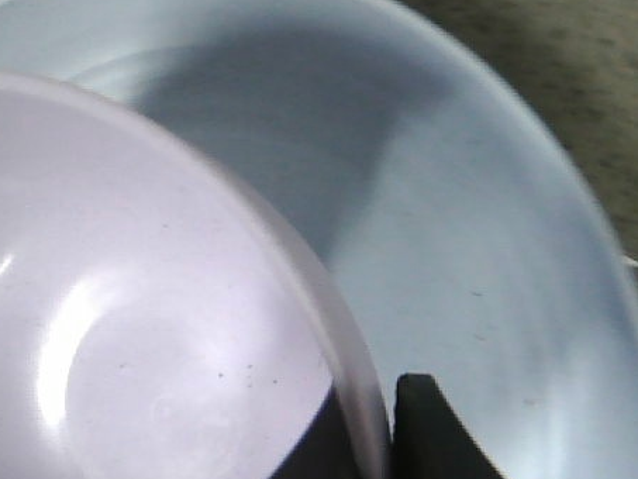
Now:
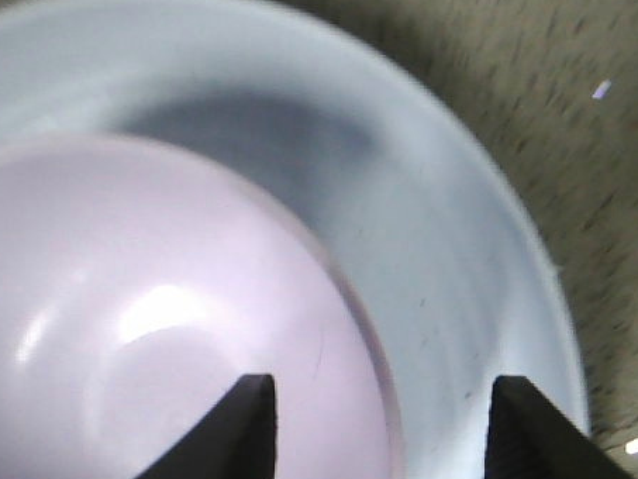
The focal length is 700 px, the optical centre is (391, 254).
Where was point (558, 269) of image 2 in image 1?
[636, 266]
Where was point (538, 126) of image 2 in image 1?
[618, 100]
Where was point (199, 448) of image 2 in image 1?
on the gripper
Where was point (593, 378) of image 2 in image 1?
out of view
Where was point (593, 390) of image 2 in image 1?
out of view
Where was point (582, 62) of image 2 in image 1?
out of view
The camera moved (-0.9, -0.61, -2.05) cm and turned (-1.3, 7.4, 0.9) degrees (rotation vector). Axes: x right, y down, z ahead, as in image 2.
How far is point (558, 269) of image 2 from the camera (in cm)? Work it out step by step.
Match in image 1: (636, 266)
Lens distortion: small
With the camera's turn undone = (636, 266) rotated by (1.3, -7.4, -0.9) degrees = (538, 247)
Shift in y = 247 − 269 = -22 px
Pixels from centre = 247 − 254 = -7 px
Depth = (focal length × move down − pixels from centre × move ahead) ÷ shift = (700 × (-0.61) − (-7) × (-2.05)) ÷ (-22) = (-427 − 14.35) ÷ (-22) = -441.35 ÷ (-22) = 20.1 cm
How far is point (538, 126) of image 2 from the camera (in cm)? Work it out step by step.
Match in image 1: (618, 100)
Lens distortion: small
With the camera's turn undone = (618, 100) rotated by (1.3, -7.4, -0.9) degrees = (520, 86)
Shift in y = 86 − 126 = -40 px
Pixels from centre = 86 − 254 = -168 px
Depth = (focal length × move down − pixels from centre × move ahead) ÷ shift = (700 × (-0.61) − (-168) × (-2.05)) ÷ (-40) = (-427 − 344.4) ÷ (-40) = -771.4 ÷ (-40) = 19.3 cm
